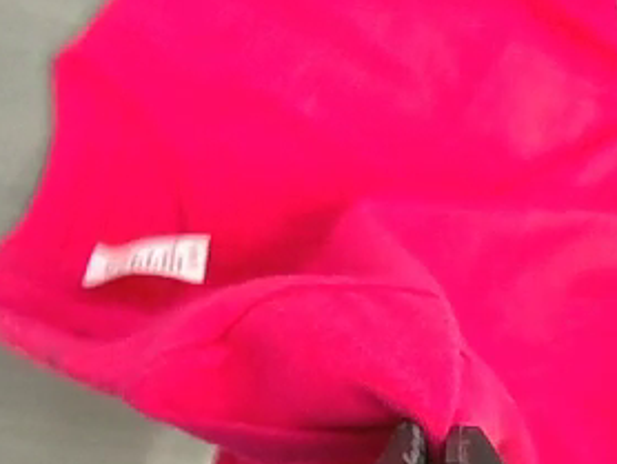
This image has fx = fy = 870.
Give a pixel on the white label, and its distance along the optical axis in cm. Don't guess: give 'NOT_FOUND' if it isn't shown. (147, 263), 34.7 cm
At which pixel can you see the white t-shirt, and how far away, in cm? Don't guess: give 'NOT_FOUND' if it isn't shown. NOT_FOUND
